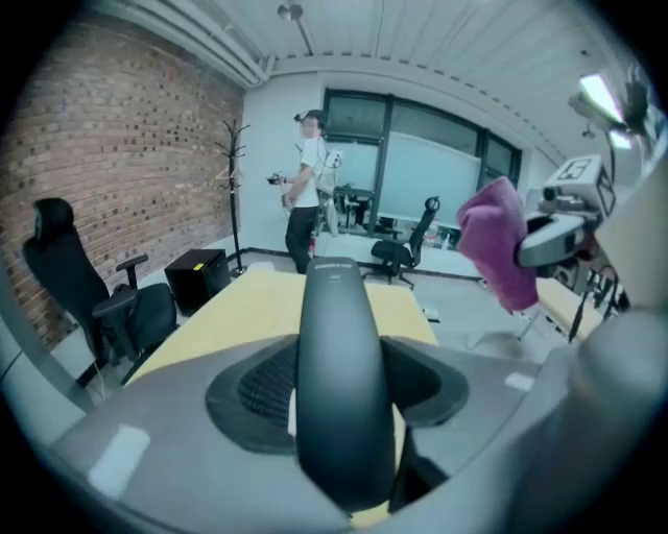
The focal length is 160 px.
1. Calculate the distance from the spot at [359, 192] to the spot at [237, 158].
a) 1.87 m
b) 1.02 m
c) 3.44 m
a
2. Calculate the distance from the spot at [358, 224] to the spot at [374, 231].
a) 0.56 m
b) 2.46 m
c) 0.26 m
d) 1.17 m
c
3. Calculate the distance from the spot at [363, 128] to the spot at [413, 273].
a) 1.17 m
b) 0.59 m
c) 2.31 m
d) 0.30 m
c
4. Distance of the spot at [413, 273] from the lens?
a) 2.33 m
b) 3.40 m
a
